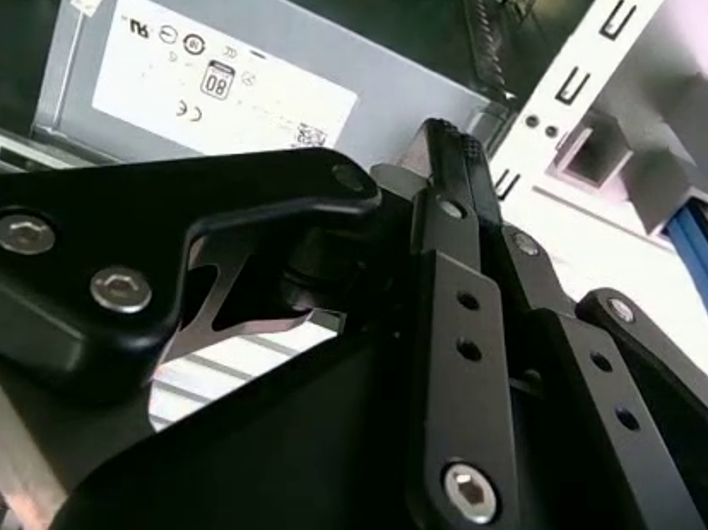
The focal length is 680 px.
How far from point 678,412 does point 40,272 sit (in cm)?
8.9

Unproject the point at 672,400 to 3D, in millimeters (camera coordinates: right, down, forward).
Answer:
(49, 21, 102)

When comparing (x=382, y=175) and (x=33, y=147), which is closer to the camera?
(x=382, y=175)

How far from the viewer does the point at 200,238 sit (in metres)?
0.091

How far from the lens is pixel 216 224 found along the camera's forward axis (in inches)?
3.65

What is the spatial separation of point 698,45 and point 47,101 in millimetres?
311

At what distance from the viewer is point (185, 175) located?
0.322ft

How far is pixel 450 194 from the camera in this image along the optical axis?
12.9 cm

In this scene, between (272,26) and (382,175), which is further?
(272,26)

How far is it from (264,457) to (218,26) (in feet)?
0.542

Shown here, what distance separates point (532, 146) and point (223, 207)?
132mm

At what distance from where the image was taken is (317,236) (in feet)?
0.356

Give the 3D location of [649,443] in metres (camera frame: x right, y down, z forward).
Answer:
(0.035, 0.021, 0.081)

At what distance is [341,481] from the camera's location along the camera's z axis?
71mm

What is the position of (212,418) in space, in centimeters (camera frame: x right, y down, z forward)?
(-1.5, 1.6, 7.3)

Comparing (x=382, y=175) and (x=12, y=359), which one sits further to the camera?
(x=382, y=175)

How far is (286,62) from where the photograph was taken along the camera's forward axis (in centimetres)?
20.8

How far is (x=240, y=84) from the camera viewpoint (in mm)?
214

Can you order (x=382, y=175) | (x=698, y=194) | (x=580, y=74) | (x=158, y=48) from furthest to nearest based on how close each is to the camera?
(x=698, y=194)
(x=158, y=48)
(x=580, y=74)
(x=382, y=175)

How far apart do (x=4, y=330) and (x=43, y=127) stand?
17.8 centimetres

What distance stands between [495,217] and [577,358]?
1.76 inches

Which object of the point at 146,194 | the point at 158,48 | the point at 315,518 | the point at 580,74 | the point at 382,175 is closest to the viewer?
the point at 315,518

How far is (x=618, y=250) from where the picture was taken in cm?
42.8
